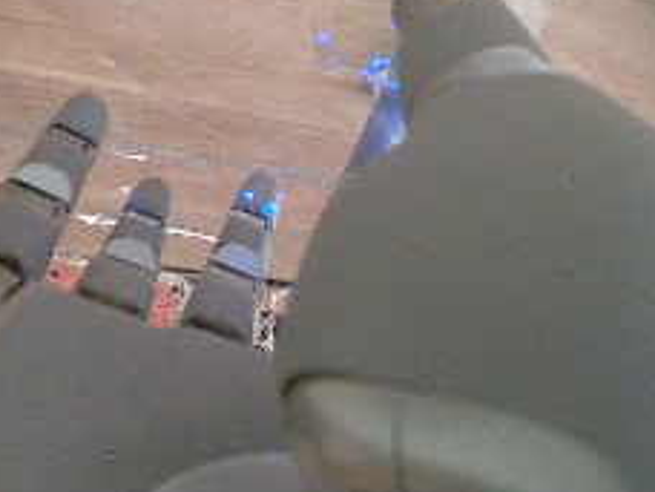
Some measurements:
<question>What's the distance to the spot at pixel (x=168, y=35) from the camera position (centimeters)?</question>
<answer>30.2 centimeters</answer>
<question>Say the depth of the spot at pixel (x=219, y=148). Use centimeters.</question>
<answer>41.3 centimeters</answer>
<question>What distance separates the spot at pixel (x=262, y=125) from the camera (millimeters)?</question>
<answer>383 millimeters</answer>
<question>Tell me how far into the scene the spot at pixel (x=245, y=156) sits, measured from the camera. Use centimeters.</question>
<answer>42.3 centimeters</answer>
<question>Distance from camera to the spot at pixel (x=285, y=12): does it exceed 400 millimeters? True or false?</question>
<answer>False</answer>
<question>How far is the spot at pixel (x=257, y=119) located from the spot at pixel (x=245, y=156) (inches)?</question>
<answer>2.0 inches</answer>
